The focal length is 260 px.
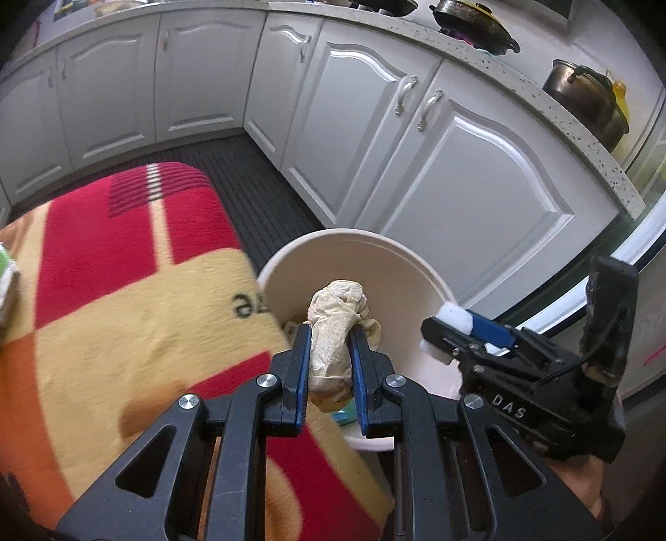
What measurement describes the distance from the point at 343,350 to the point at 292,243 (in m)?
0.196

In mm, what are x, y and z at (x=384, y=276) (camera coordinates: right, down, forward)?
(78, 7, 360)

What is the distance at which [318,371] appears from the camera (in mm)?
98

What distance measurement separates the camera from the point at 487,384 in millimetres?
103

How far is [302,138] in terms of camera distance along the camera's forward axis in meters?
0.791

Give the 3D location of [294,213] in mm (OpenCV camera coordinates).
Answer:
(-131, -217, 928)

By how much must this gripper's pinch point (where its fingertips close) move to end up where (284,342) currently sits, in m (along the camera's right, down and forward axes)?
(-0.029, 0.011, 0.031)

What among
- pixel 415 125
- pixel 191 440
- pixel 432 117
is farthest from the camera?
pixel 415 125

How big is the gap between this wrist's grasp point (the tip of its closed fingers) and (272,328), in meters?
0.049

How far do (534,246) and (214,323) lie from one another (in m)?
0.495

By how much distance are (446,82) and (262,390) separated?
0.557m

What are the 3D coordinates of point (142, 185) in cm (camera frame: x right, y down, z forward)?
(-17.7, -8.2, 18.4)

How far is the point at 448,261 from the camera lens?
0.530 m

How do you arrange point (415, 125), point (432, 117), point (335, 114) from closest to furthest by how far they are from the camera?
1. point (432, 117)
2. point (415, 125)
3. point (335, 114)

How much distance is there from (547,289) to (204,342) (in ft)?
1.749

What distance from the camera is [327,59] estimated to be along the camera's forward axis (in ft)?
1.821

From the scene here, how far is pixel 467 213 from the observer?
45.1cm

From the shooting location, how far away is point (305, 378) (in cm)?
8.2

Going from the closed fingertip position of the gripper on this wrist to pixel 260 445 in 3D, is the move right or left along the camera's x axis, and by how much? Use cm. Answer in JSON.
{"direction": "left", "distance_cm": 1.9}

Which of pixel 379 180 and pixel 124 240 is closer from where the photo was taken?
pixel 124 240

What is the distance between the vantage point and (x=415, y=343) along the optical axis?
35.8 centimetres

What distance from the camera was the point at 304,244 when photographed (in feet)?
0.950

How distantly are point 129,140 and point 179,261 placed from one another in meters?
1.164

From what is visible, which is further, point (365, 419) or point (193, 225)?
point (193, 225)

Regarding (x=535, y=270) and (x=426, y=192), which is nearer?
(x=535, y=270)

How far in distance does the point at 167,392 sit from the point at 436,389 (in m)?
0.292

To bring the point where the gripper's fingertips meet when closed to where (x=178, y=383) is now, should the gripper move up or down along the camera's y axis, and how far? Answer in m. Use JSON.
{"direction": "down", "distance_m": 0.028}
